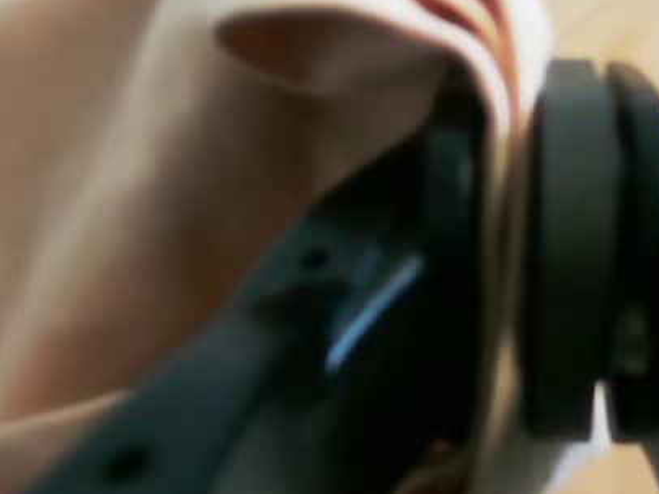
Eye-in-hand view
**Question:** So which is further, point <607, 326> or point <12, 183>?
**Answer:** Point <12, 183> is farther.

**Question:** Compute the norm of the vector from point <395, 318> to point <561, 260>. Roughly is fine.
**Answer:** Around 2 cm, point to point.

**Question:** Estimate the camera's range to point <240, 424>. Roughly is fine.
**Answer:** That's 7 cm.

